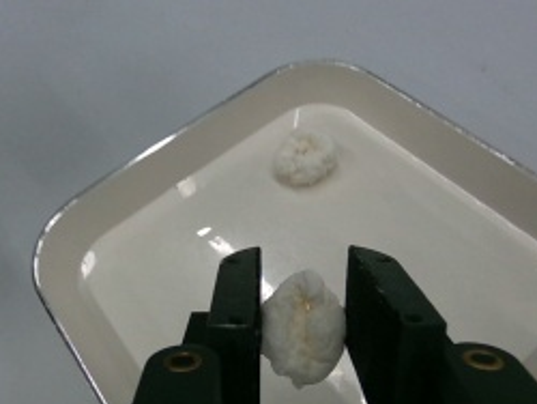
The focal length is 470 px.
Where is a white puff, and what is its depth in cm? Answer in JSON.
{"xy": [301, 329], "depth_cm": 9.4}
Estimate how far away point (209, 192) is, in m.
0.189
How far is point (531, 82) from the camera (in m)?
0.199
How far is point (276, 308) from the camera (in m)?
0.097
